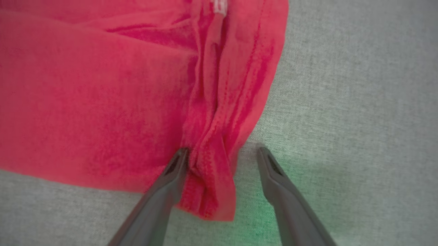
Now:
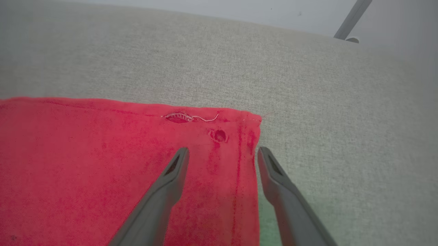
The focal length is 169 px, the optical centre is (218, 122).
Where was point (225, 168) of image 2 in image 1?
[227, 85]
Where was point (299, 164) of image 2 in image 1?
[325, 87]
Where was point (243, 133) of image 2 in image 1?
[255, 37]
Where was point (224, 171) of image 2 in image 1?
[226, 87]
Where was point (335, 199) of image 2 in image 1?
[359, 131]
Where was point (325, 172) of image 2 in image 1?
[354, 98]
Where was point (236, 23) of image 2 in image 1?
out of view
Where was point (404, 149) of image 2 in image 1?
out of view
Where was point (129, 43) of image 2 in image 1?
out of view
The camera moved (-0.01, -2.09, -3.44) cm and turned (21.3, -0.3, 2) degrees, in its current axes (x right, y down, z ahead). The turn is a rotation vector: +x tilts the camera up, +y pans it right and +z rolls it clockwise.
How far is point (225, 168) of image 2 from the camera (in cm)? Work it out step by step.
Same point in image 1: (227, 85)
Lens distortion: small
With the camera's turn undone = (227, 85) rotated by (-21.3, 0.3, -2) degrees = (228, 148)
Parallax in y = 148 - 168 = -20 px
Pixels from centre = 148 - 122 = 26 px
Depth = (focal length * move down - pixels from centre * move ahead) / parallax = (169 * (-2.09) - 26 * (-3.44)) / (-20) = (-353.21 - (-89.44)) / (-20) = -263.77 / (-20) = 13.2 cm
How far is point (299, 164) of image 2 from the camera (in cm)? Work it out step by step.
Same point in image 1: (325, 87)
Lens distortion: small
With the camera's turn undone = (325, 87) rotated by (-21.3, 0.3, -2) degrees = (325, 147)
Parallax in x = 325 - 299 = 26 px
Pixels from centre = 325 - 218 = 107 px
Depth = (focal length * move right - pixels from centre * move ahead) / parallax = (169 * (-0.01) - 107 * (-3.44)) / 26 = (-1.69 - (-368.08)) / 26 = 366.39 / 26 = 14.1 cm
